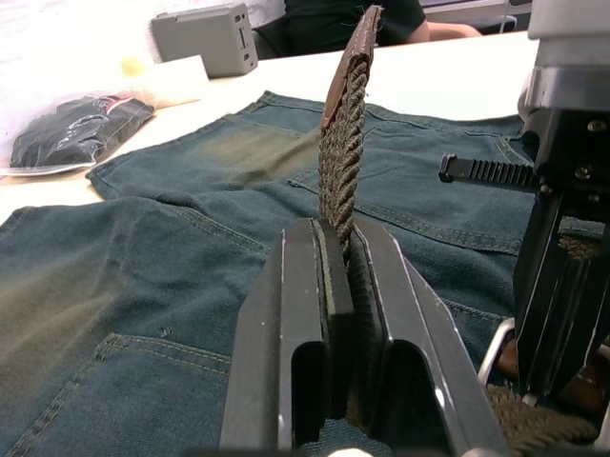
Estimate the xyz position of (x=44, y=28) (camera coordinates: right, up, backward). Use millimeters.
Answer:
(-414, 317, -594)

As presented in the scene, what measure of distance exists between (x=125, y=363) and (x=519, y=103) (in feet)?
0.742

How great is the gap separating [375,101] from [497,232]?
0.299m

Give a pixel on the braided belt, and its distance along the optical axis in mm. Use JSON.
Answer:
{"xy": [345, 143], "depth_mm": 85}

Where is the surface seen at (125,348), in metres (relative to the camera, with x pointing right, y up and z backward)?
(-0.098, -0.066, -0.204)

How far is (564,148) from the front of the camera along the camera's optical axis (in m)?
0.126

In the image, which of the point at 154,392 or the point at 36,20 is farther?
the point at 36,20

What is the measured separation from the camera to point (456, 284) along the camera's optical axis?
0.202 m

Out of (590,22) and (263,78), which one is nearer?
(590,22)

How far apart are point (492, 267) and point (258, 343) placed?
0.177 metres

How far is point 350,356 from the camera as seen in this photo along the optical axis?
0.065 m

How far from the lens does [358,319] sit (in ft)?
0.215

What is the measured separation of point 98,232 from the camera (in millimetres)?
298

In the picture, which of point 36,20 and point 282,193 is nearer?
point 282,193

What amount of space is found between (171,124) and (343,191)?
20.85 inches

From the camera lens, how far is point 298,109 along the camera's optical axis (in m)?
0.490

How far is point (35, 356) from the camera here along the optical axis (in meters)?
0.213

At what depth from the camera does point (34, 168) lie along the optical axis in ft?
1.568
